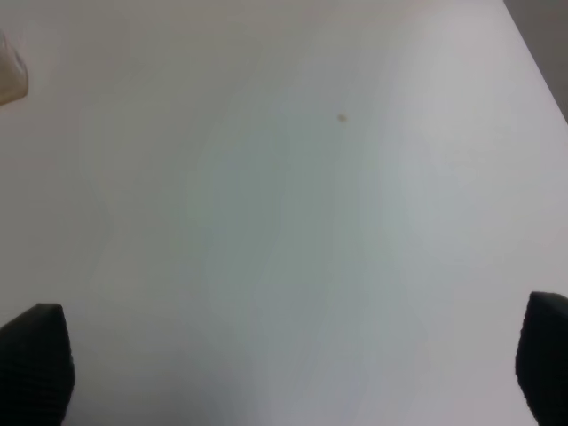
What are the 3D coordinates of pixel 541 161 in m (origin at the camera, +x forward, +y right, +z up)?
(0.423, 0.204, 0.043)

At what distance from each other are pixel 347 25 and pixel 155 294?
317mm

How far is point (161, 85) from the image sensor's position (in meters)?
0.48

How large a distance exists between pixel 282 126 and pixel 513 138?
0.614 feet

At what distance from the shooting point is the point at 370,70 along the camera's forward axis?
1.587 feet

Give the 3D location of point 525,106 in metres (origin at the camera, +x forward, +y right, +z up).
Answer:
(0.453, 0.204, 0.092)

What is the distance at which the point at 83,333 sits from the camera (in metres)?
0.36

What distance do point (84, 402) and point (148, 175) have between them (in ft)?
0.57

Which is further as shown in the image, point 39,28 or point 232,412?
point 39,28

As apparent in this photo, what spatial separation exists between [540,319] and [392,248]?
27.1 cm

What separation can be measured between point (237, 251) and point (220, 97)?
15.6cm

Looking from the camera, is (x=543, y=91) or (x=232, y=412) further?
(x=543, y=91)

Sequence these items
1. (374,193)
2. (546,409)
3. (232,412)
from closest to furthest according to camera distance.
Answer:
(546,409), (232,412), (374,193)

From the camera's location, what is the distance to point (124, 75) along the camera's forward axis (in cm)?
48.6

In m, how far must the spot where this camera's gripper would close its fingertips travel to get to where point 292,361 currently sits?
0.23

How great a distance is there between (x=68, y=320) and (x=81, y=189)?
0.357ft

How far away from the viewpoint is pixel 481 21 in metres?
0.51

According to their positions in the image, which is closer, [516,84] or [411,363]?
[411,363]

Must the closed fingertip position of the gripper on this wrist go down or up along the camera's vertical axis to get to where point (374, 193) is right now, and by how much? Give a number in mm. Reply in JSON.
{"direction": "up", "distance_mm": 48}

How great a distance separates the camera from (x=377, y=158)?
429 mm

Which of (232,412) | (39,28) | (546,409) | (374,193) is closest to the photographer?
(546,409)

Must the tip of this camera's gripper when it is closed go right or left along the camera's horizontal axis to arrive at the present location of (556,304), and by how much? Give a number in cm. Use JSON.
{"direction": "right", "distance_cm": 5.1}

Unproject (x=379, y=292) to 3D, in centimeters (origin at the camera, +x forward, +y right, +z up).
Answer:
(36.6, 6.7, -5.2)

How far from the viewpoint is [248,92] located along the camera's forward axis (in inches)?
18.60

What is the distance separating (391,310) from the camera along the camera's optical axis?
0.36 meters

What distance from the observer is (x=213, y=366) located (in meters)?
0.34

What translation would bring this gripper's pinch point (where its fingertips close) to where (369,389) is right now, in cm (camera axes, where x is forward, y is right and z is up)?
(21.2, 4.9, -7.6)
